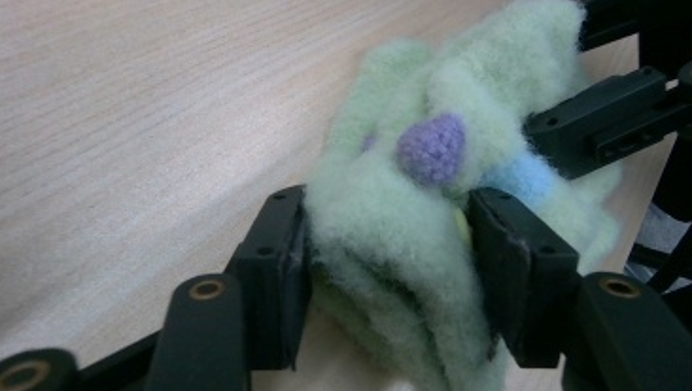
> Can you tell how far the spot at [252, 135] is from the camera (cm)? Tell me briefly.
Relative to the camera, the spot at [252, 135] sits at a depth of 11.8 cm.
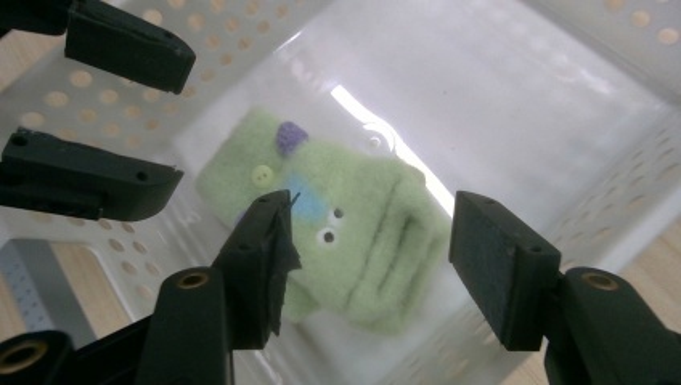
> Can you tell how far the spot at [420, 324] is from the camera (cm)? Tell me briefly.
Relative to the camera, the spot at [420, 324] sits at a depth of 17.9 cm.
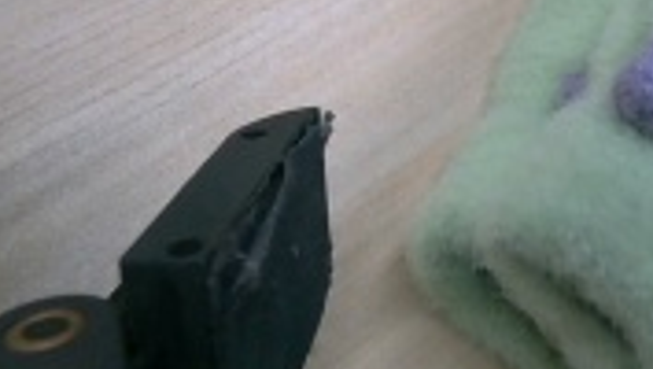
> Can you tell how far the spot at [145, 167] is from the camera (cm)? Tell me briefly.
Relative to the camera, the spot at [145, 167] sits at a depth of 13.5 cm.
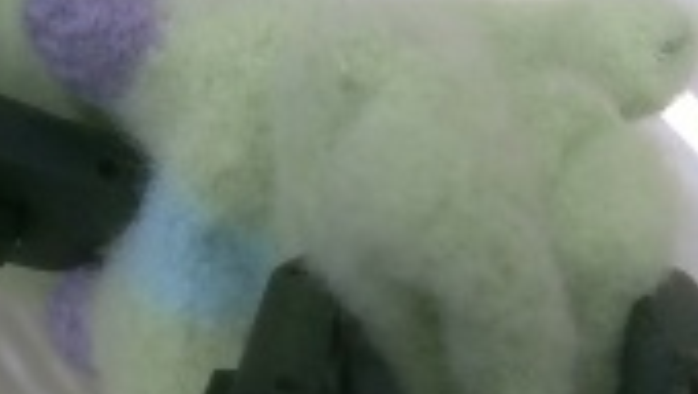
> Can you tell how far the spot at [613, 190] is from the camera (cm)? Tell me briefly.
Relative to the camera, the spot at [613, 190] sits at a depth of 8.4 cm.
